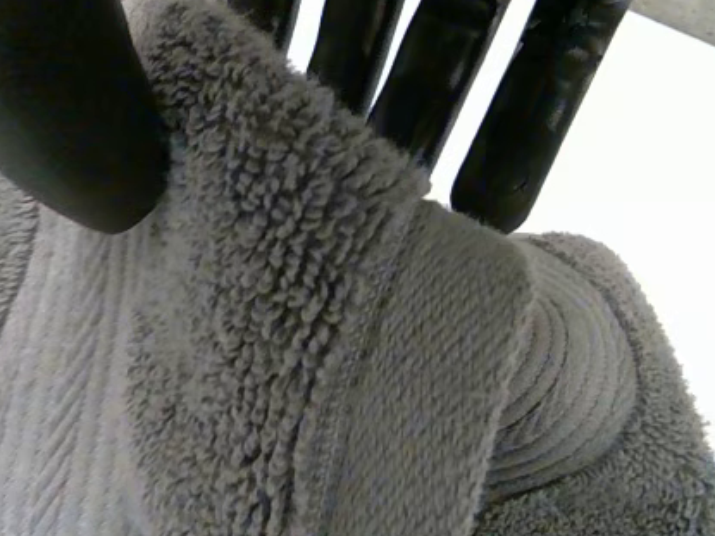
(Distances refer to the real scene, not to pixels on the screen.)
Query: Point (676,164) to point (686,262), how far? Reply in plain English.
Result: The real-world distance between point (676,164) and point (686,262) is approximately 8.9cm.
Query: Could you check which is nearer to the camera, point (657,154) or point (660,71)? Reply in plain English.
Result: Between point (657,154) and point (660,71), the one closer to the camera is point (657,154).
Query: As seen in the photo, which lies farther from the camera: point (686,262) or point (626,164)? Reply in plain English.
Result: Looking at point (686,262) and point (626,164), the one further back is point (626,164).
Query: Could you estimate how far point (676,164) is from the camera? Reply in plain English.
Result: The depth of point (676,164) is 37.5cm.
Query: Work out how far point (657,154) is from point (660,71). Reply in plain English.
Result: Measured point to point, point (657,154) and point (660,71) are 13.7cm apart.
